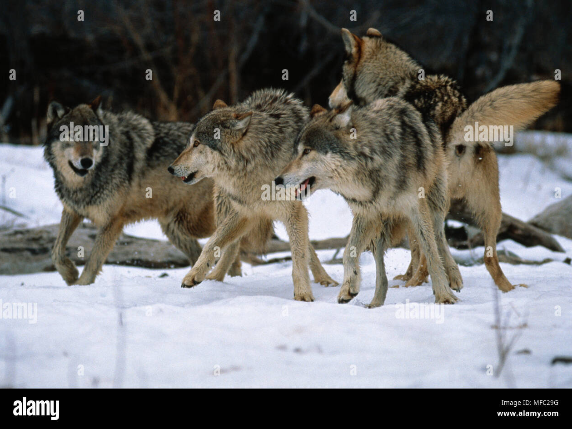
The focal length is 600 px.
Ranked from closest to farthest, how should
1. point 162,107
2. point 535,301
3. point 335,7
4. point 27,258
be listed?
point 535,301
point 27,258
point 162,107
point 335,7

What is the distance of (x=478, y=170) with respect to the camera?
5016 mm

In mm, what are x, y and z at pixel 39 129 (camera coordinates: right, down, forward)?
(-5525, -1898, 13482)

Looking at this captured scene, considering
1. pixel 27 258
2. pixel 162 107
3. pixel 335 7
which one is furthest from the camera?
pixel 335 7

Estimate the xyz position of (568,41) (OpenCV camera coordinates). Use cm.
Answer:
(780, -478, 1661)

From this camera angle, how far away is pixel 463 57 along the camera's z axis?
45.7 ft

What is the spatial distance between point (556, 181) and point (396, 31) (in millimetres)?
5231

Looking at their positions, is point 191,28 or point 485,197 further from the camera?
point 191,28

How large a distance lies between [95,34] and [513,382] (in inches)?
550

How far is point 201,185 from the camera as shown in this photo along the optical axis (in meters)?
6.27

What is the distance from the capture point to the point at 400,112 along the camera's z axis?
4.46 m

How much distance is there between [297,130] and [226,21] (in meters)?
9.14

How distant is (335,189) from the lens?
4.23 meters

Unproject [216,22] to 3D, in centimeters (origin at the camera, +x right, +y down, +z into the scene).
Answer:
(-153, -421, 1316)

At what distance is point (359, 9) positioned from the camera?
14.3 metres

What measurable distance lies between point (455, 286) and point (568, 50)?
1412 cm

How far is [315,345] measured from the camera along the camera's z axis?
306 centimetres

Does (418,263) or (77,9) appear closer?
(418,263)

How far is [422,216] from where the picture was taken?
169 inches

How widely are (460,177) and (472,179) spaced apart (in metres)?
0.11

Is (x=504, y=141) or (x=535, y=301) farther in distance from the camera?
(x=504, y=141)
